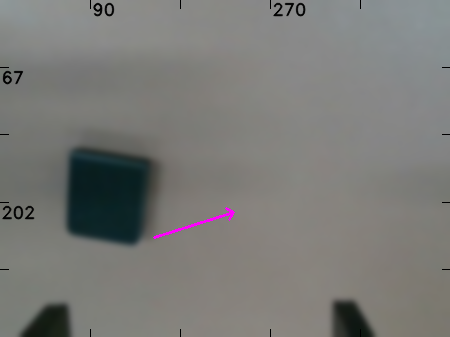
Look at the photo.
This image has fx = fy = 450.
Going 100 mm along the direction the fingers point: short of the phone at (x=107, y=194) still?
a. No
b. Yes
b
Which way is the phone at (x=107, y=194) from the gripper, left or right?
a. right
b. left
b
